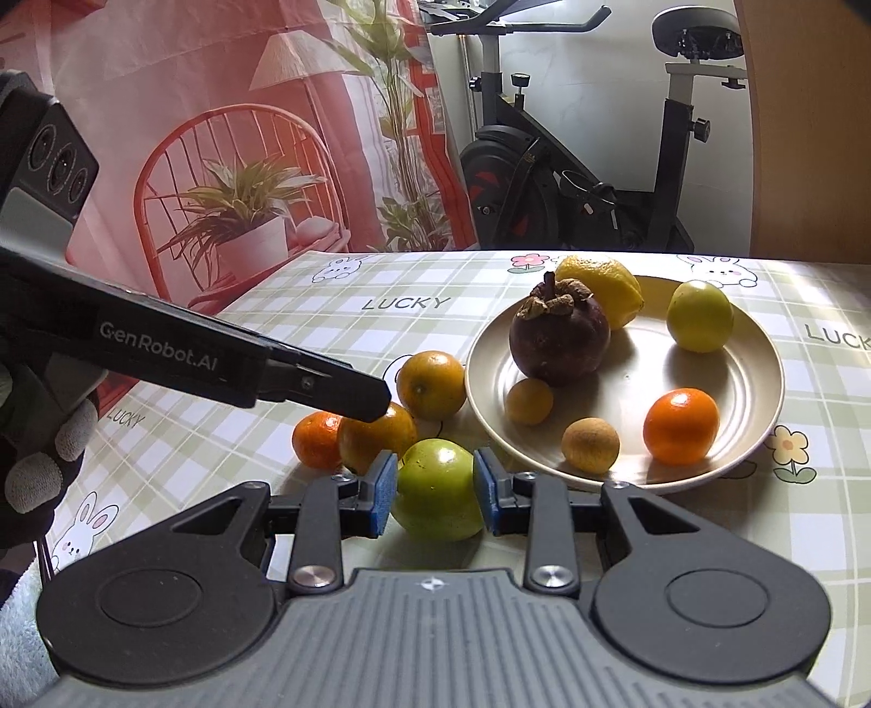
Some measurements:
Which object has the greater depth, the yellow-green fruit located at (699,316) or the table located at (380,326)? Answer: The table.
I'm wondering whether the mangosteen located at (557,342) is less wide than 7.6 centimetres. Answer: Yes.
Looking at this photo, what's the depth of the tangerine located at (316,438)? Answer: 22.3 centimetres.
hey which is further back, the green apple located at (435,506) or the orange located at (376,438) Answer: The orange.
